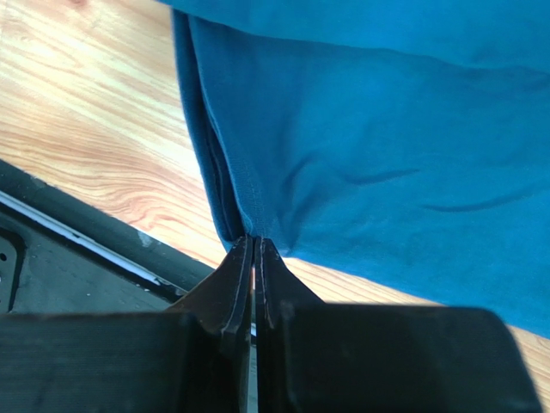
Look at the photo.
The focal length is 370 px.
> Depth estimate for the shirt located at (424, 129), please.
0.173 metres
> Estimate how far from the lens the black base rail located at (64, 249) is.
0.247 metres
> So how far away from us is the point at (157, 200) in this picture?
0.221 metres
> Between the point at (402, 46) and the point at (148, 157), which is nearer the lens?
The point at (402, 46)
> How far off is the point at (130, 161) from whoever took this picture?
0.216 metres
> depth of the point at (273, 155)
0.184 metres
> how far away is the shirt located at (424, 129) from the black base rail located at (64, 249)
0.236 metres
> How far is the point at (441, 263) from where the picture was taken?
0.192 metres
